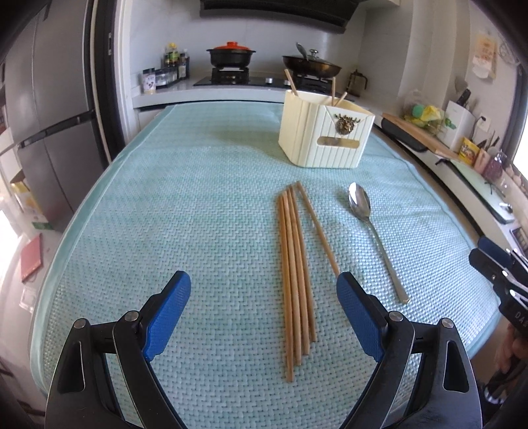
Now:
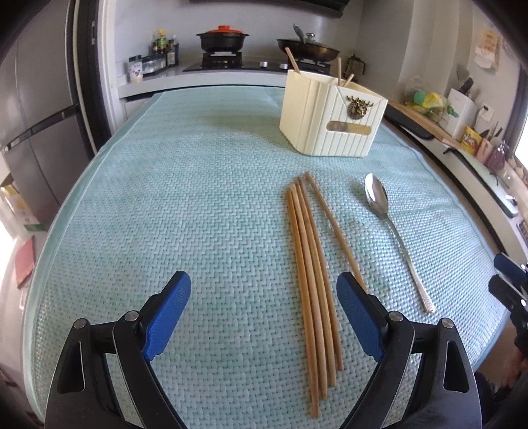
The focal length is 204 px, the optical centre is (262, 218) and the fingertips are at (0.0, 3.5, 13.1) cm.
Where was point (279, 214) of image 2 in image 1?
[271, 214]
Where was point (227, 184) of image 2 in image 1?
[229, 190]
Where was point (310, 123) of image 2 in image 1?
[302, 139]
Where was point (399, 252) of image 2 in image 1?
[377, 249]
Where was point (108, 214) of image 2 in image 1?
[127, 210]
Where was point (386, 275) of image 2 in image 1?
[361, 267]
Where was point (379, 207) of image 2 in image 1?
[360, 211]
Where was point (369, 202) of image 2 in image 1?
[351, 207]
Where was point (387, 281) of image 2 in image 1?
[361, 272]
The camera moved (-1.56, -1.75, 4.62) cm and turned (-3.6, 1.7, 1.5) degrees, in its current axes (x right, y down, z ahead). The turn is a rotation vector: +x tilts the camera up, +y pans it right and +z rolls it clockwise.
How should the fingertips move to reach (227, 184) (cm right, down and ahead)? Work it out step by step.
Same point in image 1: (229, 190)
Lens distortion: small
Without the rotation = (229, 190) rotated by (3.6, -1.7, -1.5) degrees = (221, 178)
Shift in x = 221 - 227 = -6 px, too small to triangulate
Depth by eye ~ 24.9 cm
Right of the camera = (x - centre x) * depth / focal length = (227 - 262) * 24.9 / 204 = -4.3 cm
Down from the camera = (y - centre y) * depth / focal length = (184 - 218) * 24.9 / 204 = -4.1 cm
Offset = (right, down, depth) - fingertips = (-4.3, -4.1, 24.9) - (0.0, 3.5, 13.1) = (-4.3, -7.6, 11.8) cm
Between the fingers? no
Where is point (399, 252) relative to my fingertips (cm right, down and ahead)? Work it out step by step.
Same point in image 1: (377, 249)
Lens distortion: too large to triangulate
Depth by eye ~ 20.3 cm
Right of the camera ~ 16.5 cm
Down from the camera ~ 4.0 cm
Offset = (right, down, depth) - fingertips = (16.5, 4.0, 20.3) - (0.0, 3.5, 13.1) = (16.5, 0.5, 7.2) cm
Between the fingers? no
